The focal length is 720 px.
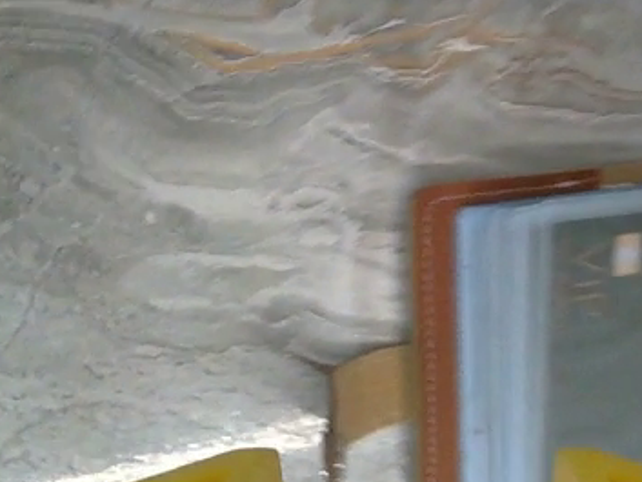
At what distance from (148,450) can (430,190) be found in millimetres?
91

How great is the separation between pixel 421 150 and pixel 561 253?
44 mm

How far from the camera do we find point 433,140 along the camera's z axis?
17.7 centimetres

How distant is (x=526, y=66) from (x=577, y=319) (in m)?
0.067

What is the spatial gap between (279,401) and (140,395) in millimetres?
32

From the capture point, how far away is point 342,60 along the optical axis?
16.7 cm

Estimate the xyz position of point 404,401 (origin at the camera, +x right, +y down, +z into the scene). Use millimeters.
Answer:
(22, 42, 188)

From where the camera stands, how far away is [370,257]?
0.179 metres

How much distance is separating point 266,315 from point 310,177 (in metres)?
0.035

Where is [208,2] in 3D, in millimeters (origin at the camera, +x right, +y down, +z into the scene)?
(-24, -52, 156)

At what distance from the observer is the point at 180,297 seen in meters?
0.167

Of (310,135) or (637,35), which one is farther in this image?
(637,35)

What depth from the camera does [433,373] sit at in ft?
0.601

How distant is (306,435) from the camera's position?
0.183m

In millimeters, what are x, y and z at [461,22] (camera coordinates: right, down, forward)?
(35, -54, 173)

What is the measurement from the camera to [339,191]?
17.3 centimetres

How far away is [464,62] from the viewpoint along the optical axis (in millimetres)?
176

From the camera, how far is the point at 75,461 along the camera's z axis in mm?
168
